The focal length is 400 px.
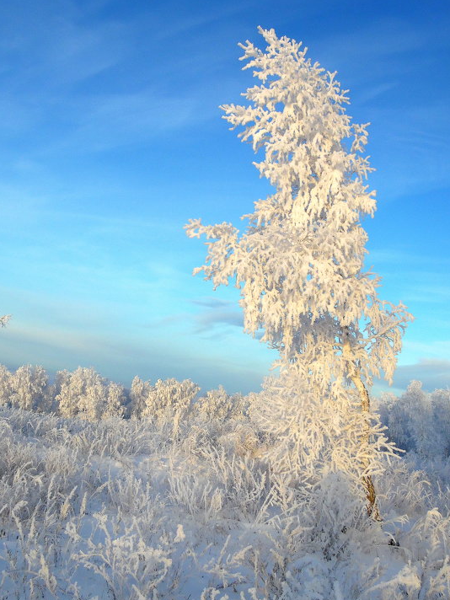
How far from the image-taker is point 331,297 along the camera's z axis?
243 inches

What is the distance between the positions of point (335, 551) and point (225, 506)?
6.65 feet

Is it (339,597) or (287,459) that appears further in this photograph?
(287,459)

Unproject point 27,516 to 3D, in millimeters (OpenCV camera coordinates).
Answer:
(-2275, 2492, 4517)

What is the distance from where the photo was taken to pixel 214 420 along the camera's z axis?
15.6 m

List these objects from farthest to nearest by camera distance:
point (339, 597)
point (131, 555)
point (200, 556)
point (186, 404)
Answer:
1. point (186, 404)
2. point (200, 556)
3. point (131, 555)
4. point (339, 597)

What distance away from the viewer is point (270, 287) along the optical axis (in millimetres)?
6358

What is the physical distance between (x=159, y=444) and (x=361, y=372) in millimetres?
6015

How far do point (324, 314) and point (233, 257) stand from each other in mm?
1821

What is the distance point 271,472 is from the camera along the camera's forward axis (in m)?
7.75

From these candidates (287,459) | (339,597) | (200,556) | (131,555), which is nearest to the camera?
(339,597)

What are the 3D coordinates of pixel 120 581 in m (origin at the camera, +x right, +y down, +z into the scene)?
(-0.78, 2.12, 2.94)

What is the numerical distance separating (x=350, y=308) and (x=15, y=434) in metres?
7.76

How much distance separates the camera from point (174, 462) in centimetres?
825

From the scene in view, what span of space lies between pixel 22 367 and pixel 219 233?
84.2ft

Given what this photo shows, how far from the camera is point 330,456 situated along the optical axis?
5.97 meters

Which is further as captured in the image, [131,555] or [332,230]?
[332,230]

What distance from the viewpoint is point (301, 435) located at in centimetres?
586

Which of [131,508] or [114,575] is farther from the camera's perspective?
[131,508]

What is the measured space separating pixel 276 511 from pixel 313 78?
698 cm

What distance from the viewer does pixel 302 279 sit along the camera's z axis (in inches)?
238

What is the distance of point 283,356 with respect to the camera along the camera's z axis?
6.65 m

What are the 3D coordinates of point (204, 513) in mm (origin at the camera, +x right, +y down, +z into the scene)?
(-249, 2597, 4776)
